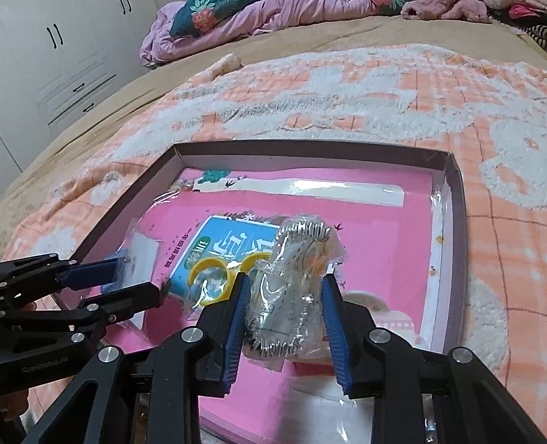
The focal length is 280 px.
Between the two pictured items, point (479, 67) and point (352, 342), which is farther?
point (479, 67)

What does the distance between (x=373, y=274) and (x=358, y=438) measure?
0.11 m

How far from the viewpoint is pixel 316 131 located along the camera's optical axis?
323mm

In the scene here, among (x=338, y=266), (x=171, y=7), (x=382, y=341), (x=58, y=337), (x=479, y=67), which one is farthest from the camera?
(x=171, y=7)

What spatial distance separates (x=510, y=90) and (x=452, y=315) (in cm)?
44.3

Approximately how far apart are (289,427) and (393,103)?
0.38 m

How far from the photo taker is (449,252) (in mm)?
158

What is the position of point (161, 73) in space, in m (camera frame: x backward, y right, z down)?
(-1.152, -0.554, -0.716)

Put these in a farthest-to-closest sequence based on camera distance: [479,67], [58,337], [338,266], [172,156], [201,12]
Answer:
[201,12], [479,67], [172,156], [338,266], [58,337]

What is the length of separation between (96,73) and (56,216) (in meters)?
2.21

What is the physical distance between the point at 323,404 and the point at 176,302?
0.14 metres

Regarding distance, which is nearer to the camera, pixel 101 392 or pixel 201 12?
pixel 101 392

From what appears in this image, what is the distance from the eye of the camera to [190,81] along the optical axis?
2.278 feet

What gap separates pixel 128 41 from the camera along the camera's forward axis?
196.1 centimetres

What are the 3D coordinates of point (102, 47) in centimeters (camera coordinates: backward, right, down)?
(-175.9, -152.1, -149.5)

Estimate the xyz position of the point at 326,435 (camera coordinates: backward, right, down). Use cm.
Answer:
(-9.8, 2.2, 9.7)

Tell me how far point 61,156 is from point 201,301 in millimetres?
867

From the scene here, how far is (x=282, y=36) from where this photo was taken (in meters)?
0.98

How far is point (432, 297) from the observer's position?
15.3cm

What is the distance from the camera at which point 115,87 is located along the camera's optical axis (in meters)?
2.02

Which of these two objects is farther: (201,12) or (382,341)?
(201,12)

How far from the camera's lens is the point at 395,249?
0.19 m

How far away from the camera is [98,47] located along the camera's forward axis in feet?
5.68
